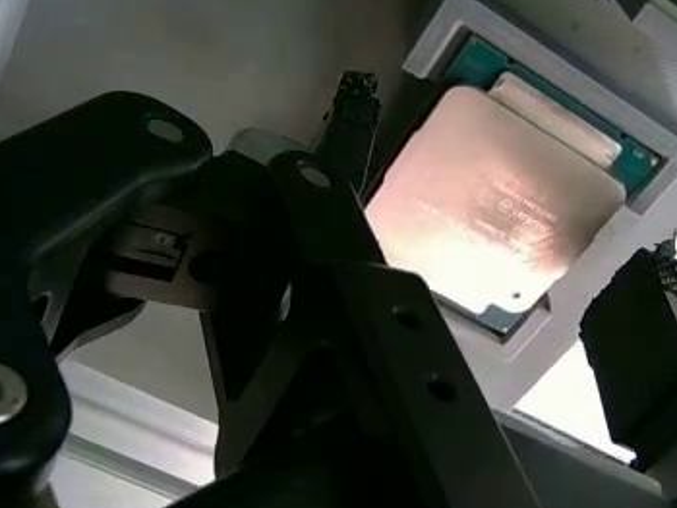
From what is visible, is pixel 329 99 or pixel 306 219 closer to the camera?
pixel 306 219

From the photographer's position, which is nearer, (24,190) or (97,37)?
(24,190)

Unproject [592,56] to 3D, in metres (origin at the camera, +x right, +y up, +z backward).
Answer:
(0.050, 0.039, -0.146)

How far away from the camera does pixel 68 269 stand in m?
0.088

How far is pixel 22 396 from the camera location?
67 mm

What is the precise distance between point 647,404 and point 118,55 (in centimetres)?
12.1

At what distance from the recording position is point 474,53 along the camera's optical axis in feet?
0.452

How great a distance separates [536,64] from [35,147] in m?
0.086

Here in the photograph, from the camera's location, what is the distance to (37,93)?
0.553 ft

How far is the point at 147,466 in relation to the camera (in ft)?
0.787

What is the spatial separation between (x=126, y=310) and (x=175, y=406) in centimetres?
11.8

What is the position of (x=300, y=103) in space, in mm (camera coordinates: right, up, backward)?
(-7, 31, -161)

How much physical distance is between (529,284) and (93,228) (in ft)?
0.321

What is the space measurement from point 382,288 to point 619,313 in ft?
0.226

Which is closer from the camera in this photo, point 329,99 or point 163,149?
point 163,149

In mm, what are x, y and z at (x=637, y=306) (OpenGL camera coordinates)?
(55, -10, -135)

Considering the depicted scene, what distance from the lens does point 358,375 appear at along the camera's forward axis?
8.1cm

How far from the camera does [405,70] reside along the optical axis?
15.3 centimetres

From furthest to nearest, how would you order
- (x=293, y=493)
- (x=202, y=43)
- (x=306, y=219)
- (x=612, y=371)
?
1. (x=202, y=43)
2. (x=612, y=371)
3. (x=306, y=219)
4. (x=293, y=493)

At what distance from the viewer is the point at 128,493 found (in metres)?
0.245

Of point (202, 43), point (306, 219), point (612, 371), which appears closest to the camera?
point (306, 219)

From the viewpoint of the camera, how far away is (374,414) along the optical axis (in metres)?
0.077

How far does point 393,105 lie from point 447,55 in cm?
2.0
